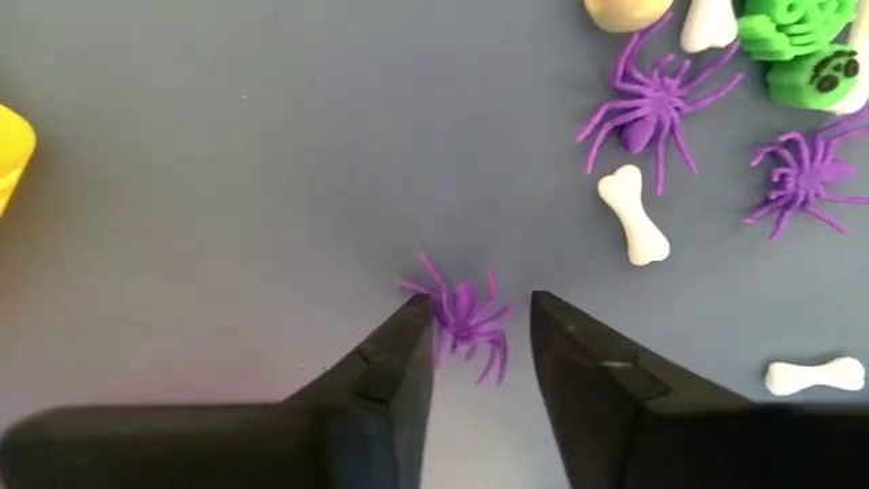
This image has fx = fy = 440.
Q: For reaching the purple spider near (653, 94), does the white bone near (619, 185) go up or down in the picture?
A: Up.
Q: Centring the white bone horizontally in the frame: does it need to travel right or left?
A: Left.
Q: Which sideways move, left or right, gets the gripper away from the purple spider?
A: Left.
